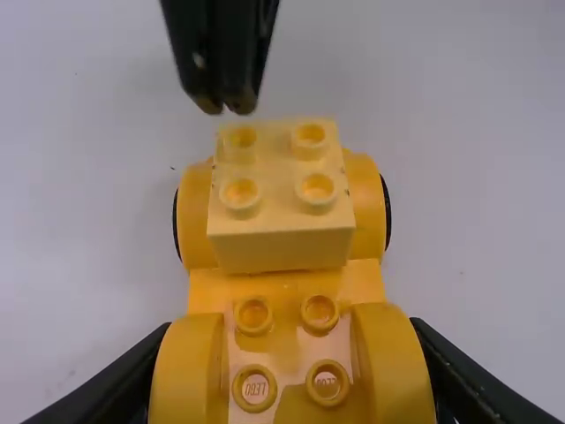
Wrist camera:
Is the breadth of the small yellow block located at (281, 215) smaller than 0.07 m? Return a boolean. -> true
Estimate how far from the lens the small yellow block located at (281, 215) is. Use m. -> 0.075
